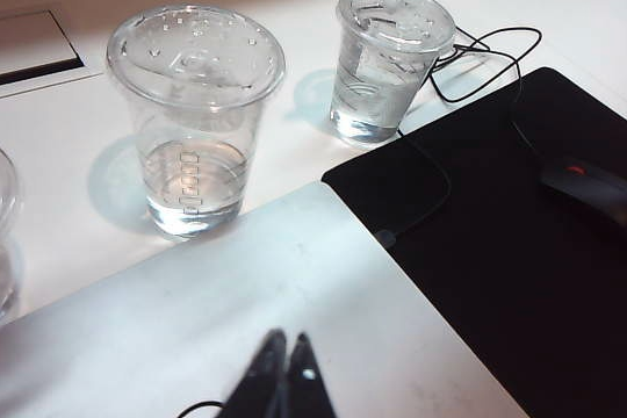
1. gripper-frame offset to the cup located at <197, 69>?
7.2 cm left, 2.8 cm down and 21.1 cm forward
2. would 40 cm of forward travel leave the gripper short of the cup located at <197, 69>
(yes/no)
No
